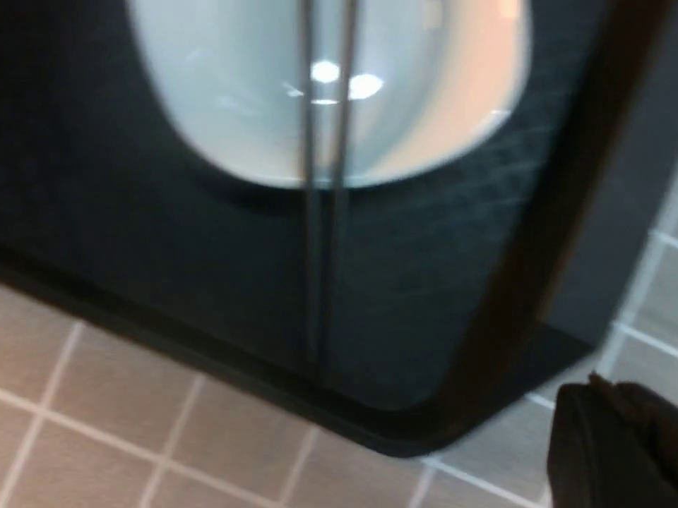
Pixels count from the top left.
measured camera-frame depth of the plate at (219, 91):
0.234 metres
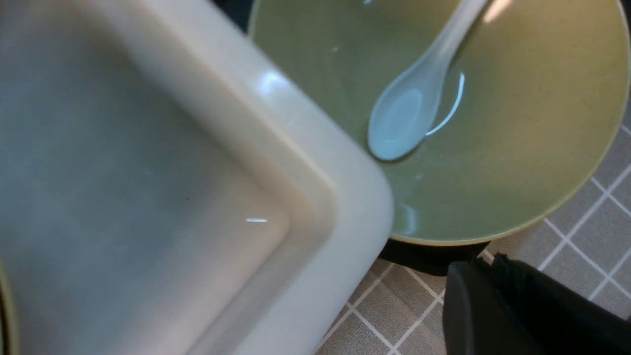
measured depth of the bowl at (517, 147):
0.292 metres
